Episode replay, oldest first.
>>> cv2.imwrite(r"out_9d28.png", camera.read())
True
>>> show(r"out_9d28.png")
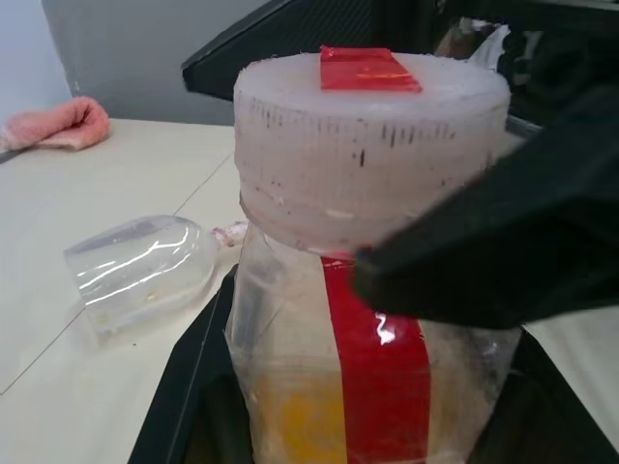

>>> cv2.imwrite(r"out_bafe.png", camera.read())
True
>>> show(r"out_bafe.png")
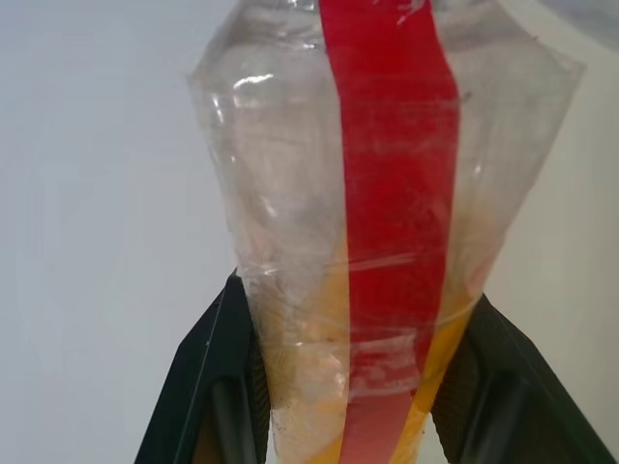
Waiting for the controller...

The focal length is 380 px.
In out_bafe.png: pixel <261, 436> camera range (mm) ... 72
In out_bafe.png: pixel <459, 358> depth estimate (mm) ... 66
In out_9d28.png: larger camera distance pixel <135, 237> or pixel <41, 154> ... pixel <41, 154>
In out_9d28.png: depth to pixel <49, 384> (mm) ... 229
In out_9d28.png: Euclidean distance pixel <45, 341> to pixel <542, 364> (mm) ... 295
